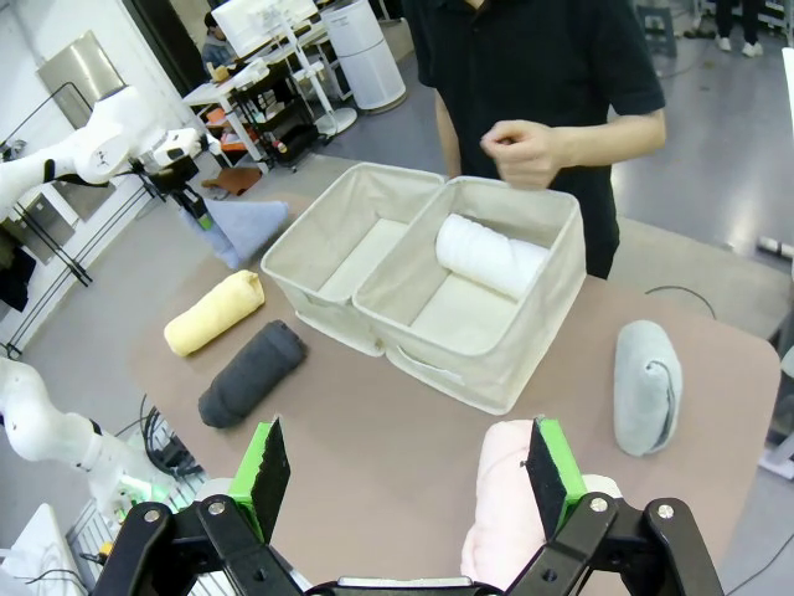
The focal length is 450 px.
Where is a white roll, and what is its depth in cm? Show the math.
Pixel: (503, 263)
Opposite edges: (476, 282), (497, 233)
Span in pixels = √((497 - 476)² + (282 - 233)²) = 53 px
Physical span ≈ 8.1 cm
Distance from the camera = focal length · physical span / span in pixels = 450 · 8.1 / 53 = 68.8 cm
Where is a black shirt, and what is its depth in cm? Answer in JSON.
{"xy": [550, 62], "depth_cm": 55.9}
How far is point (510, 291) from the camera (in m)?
0.641
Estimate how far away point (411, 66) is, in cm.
353.6
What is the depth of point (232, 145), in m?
3.074
